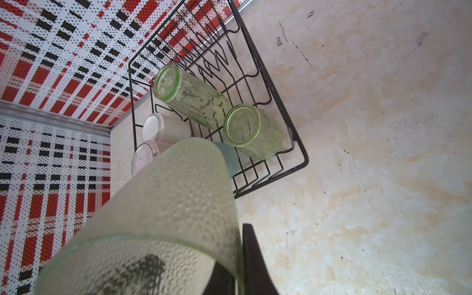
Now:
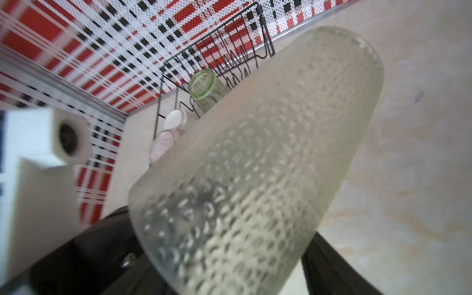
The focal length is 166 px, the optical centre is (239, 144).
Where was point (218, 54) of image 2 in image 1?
[186, 39]
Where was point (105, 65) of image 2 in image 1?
[67, 81]
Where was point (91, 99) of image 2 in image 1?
[67, 121]
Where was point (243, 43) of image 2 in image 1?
[210, 20]
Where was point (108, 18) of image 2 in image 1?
[49, 27]
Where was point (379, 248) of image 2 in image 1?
[393, 222]
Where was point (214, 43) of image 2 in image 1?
[178, 27]
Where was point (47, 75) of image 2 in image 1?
[10, 108]
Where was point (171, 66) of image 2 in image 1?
[139, 65]
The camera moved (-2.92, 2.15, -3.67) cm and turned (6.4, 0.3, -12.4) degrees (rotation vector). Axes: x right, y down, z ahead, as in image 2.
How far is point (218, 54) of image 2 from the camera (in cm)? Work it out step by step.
Match in image 1: (186, 39)
Lens distortion: small, but non-square pixels can throw off triangulation
Depth ≈ 60.8 cm
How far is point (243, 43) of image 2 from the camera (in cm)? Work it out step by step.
Match in image 1: (210, 20)
Lens distortion: small, but non-square pixels can throw off triangulation
Depth ≈ 58.0 cm
